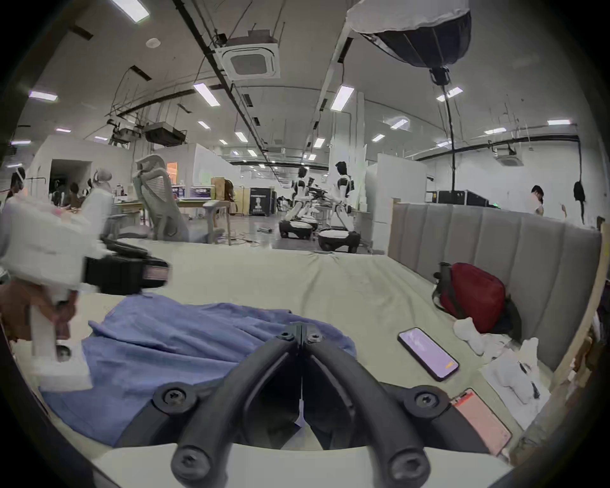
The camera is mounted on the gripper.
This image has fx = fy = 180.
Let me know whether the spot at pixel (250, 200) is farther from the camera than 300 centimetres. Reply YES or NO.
YES
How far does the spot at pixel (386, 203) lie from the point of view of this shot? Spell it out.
two hundred eighty centimetres
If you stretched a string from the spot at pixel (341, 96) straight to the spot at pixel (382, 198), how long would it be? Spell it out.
two hundred sixty centimetres
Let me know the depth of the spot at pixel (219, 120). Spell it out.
five hundred forty-seven centimetres
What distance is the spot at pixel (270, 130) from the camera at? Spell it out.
six hundred seventy-six centimetres
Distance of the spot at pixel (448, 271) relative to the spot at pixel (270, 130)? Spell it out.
eight hundred thirty centimetres
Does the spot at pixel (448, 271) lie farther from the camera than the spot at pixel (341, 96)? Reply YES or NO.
NO
